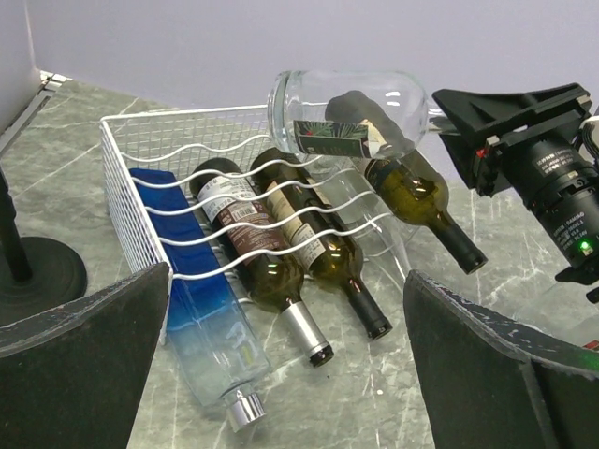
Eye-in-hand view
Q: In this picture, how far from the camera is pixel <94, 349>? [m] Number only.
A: 0.094
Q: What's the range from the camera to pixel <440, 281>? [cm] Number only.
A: 62.5
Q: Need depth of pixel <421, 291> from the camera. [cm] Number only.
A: 12.9
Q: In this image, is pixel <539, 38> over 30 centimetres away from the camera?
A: Yep.
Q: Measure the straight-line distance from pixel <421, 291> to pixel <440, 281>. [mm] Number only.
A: 531
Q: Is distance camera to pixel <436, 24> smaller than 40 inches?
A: Yep.
